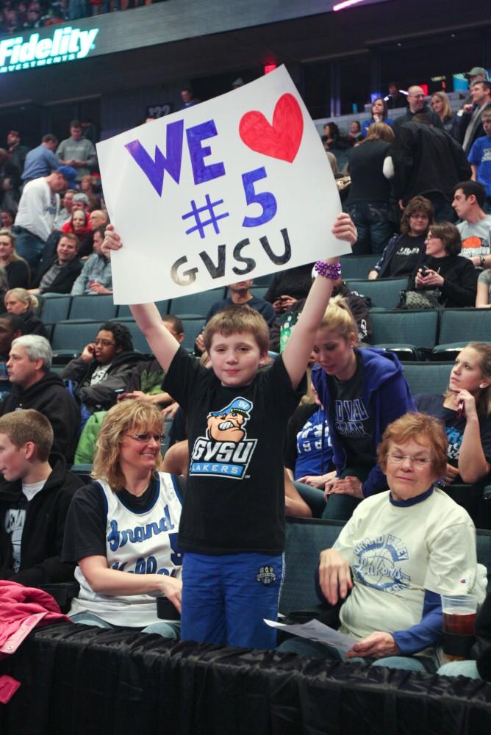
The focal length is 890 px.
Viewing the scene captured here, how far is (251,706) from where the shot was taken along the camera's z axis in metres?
1.71

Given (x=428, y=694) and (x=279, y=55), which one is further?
(x=279, y=55)

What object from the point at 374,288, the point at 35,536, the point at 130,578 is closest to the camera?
the point at 130,578

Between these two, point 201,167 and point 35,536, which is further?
point 35,536

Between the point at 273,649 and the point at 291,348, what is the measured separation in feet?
2.43

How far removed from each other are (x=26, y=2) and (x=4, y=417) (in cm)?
1431

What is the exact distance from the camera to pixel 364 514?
243 centimetres

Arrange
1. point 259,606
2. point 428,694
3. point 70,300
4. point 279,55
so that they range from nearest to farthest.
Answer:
point 428,694, point 259,606, point 70,300, point 279,55

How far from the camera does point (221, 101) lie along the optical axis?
246 cm

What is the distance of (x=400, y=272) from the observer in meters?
5.89

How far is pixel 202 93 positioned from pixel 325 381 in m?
13.1

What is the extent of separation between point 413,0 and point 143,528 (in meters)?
10.8

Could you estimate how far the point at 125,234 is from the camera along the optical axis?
249 cm

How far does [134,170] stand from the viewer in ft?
8.25

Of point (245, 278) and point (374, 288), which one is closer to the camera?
point (245, 278)

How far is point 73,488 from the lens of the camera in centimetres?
319

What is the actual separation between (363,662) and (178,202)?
1303 mm

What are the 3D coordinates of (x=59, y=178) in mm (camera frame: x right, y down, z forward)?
(-2028, -2060, 9664)

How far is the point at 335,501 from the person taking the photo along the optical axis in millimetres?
3039

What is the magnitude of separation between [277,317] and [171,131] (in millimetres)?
3068

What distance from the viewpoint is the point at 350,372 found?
2934 millimetres

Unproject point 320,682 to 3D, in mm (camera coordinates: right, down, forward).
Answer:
(140, 586, 1651)

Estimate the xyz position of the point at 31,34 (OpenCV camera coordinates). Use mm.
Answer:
(-3530, -5498, 14680)
